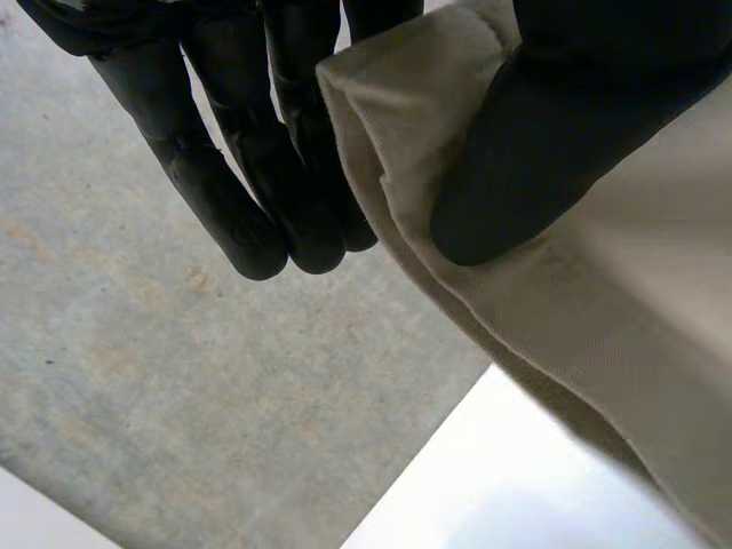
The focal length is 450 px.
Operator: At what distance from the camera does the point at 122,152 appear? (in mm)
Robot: 564 mm
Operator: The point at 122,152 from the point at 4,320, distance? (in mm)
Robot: 250 mm
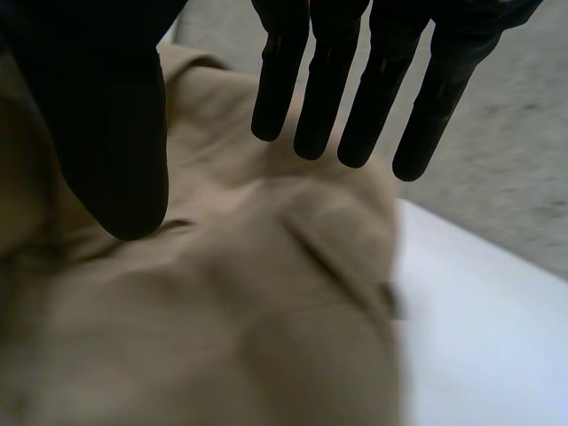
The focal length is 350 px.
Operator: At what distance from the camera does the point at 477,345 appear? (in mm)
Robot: 275 mm
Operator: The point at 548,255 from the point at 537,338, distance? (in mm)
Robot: 167 mm
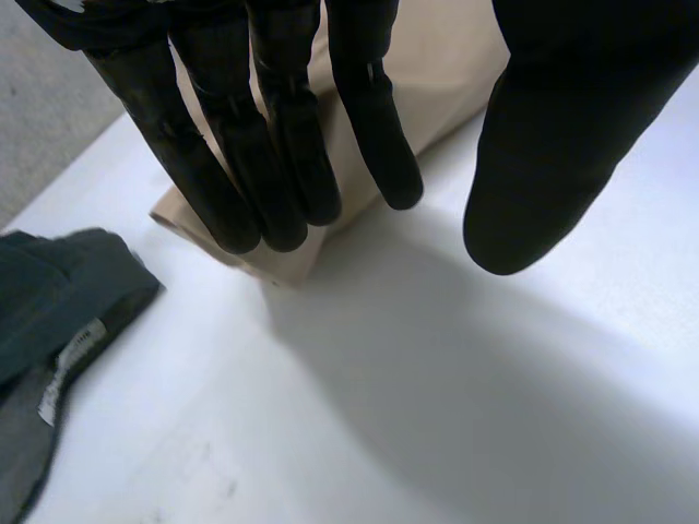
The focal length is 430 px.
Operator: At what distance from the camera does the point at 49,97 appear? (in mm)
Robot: 558 mm
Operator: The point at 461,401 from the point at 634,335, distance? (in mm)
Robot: 57 mm
